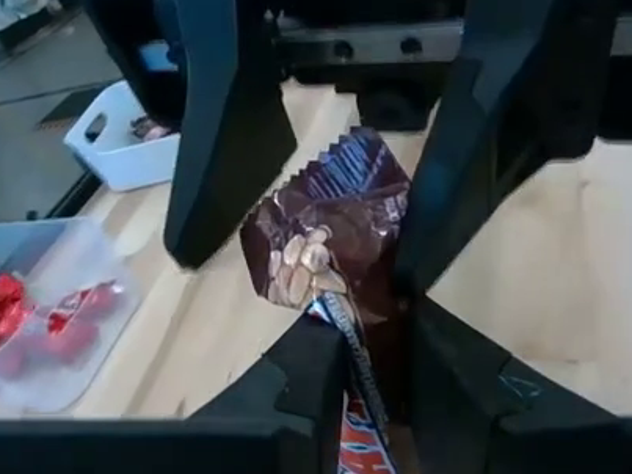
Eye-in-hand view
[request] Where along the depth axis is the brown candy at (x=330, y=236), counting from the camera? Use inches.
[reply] I'd estimate 3.7 in.
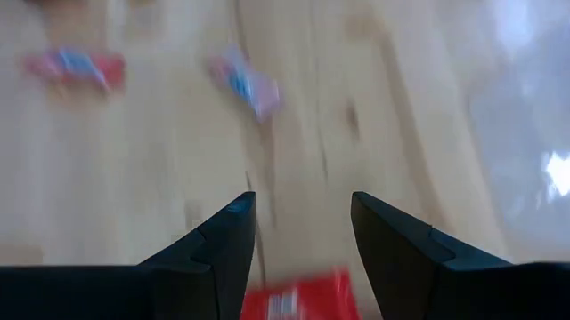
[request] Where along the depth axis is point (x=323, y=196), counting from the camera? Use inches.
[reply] I'd estimate 7.8 in.
